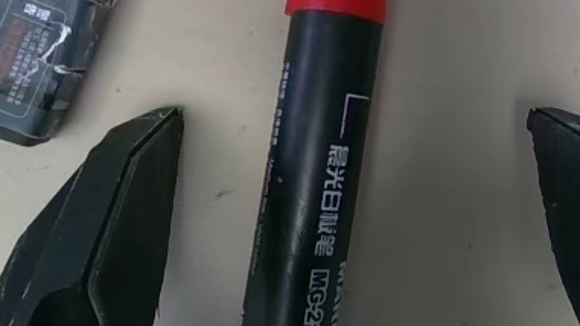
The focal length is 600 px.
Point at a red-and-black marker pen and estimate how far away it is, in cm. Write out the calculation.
Position in the image: (338, 5)
Opposite edges: (278, 98), (367, 112)
Size in the image = √((367 − 278)² + (112 − 98)²) = 90 px
Real size ≈ 1.7 cm
Distance from the camera = focal length × real size / size in the image = 600 × 1.7 / 90 = 11.3 cm
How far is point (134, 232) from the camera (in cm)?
9.4
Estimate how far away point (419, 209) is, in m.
0.129
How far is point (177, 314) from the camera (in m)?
0.122
